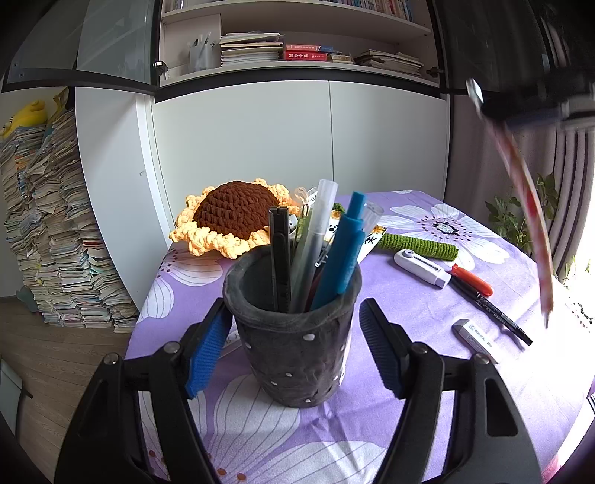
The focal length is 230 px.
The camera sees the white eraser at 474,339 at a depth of 14.4 centimeters.
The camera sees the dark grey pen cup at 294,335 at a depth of 8.6 centimeters.
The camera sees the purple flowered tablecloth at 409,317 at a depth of 19.4 centimeters.
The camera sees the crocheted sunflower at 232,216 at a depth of 28.6 centimeters.
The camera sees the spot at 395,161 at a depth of 71.2 centimeters.
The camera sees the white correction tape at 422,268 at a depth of 23.6 centimeters.
